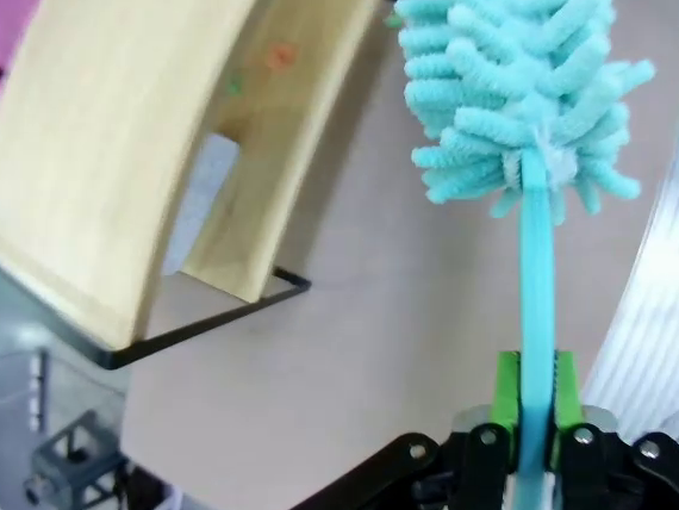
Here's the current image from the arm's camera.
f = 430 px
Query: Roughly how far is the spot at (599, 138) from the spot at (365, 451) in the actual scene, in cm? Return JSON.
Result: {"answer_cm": 47.5}
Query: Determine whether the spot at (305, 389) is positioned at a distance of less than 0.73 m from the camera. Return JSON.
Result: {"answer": true}
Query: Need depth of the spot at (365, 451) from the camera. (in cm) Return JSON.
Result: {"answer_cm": 50.0}
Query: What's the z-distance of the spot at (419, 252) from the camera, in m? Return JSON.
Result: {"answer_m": 0.510}
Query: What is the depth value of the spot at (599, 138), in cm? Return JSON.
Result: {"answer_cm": 12.6}
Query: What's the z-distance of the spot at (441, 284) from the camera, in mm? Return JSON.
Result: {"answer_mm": 506}
